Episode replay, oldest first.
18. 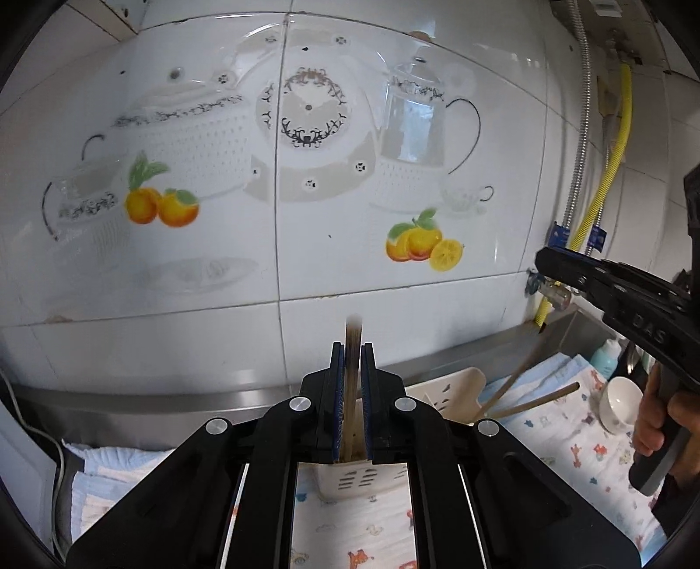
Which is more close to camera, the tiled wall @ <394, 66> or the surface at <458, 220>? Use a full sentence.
From the camera's viewpoint, the closer of the tiled wall @ <394, 66> and the surface at <458, 220> is the tiled wall @ <394, 66>.
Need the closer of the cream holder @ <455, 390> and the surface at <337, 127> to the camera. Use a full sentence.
Checking the cream holder @ <455, 390> against the surface at <337, 127>, the one with less depth is the surface at <337, 127>.
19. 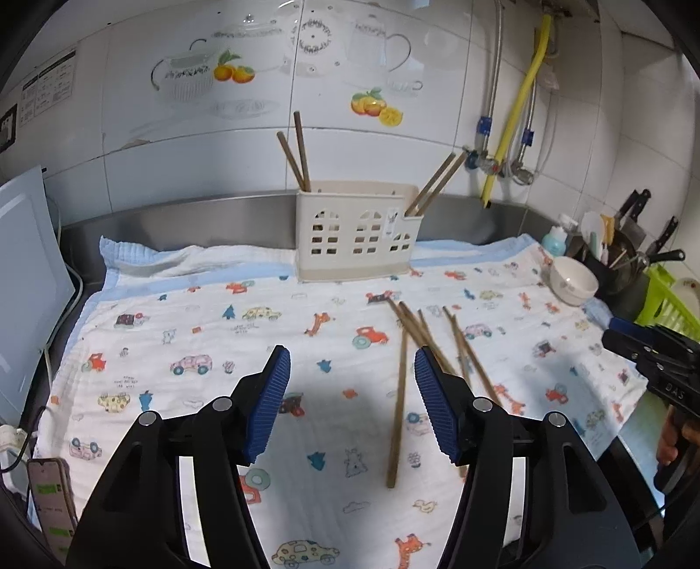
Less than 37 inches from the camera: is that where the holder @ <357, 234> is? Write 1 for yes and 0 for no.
1
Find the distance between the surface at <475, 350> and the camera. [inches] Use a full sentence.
The surface at <475, 350> has a depth from the camera of 12.9 inches.
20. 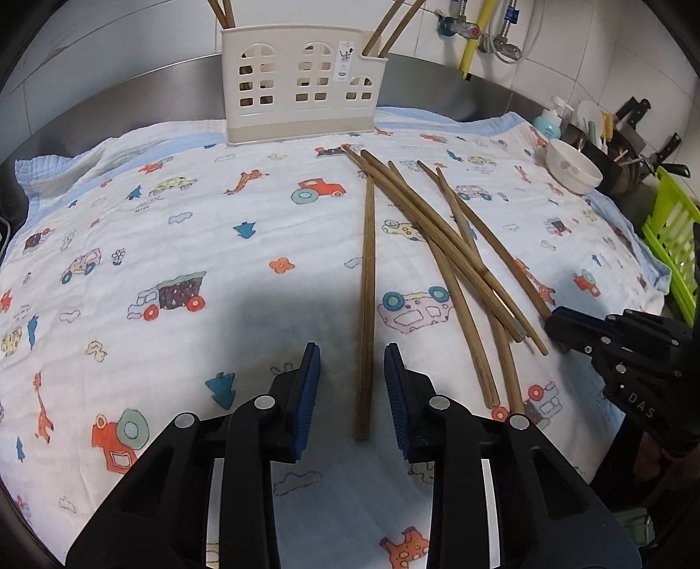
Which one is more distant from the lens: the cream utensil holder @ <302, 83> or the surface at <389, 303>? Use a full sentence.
Depth comparison of the cream utensil holder @ <302, 83> and the surface at <389, 303>: the farther is the cream utensil holder @ <302, 83>.
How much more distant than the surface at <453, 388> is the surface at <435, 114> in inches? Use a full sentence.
Along the depth axis, the surface at <435, 114> lies beyond the surface at <453, 388> by 12.0 inches.
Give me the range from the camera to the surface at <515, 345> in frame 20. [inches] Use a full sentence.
The estimated depth of the surface at <515, 345> in frame 20 from the camera is 5.7 inches.
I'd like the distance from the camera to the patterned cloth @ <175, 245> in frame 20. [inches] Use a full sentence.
The camera sees the patterned cloth @ <175, 245> in frame 20 at a depth of 6.2 inches.
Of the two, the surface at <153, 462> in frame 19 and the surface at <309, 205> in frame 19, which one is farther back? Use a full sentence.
Comparing how far the surface at <153, 462> in frame 19 and the surface at <309, 205> in frame 19 are from the camera, the farther is the surface at <309, 205> in frame 19.
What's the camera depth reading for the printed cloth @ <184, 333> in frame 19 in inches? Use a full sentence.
The printed cloth @ <184, 333> in frame 19 lies at roughly 11.4 inches from the camera.
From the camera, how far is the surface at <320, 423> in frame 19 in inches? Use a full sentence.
From where the picture was taken, the surface at <320, 423> in frame 19 is about 9.0 inches away.
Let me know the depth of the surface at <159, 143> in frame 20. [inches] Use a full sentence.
The surface at <159, 143> in frame 20 lies at roughly 9.6 inches from the camera.
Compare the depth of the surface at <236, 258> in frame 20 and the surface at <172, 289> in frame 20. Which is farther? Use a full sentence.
Seen from the camera, of the surface at <236, 258> in frame 20 and the surface at <172, 289> in frame 20 the further one is the surface at <236, 258> in frame 20.
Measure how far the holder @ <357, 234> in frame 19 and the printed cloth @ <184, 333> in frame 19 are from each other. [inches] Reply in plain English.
Straight-line distance, the holder @ <357, 234> in frame 19 to the printed cloth @ <184, 333> in frame 19: 10.7 inches.
